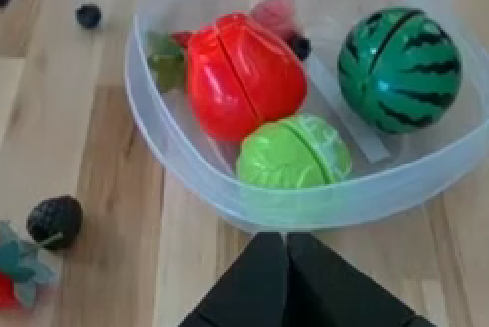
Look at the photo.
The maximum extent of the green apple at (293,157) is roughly 50 millimeters.
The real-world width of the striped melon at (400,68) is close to 61 millimeters.
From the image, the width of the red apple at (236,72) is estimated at 55 millimeters.
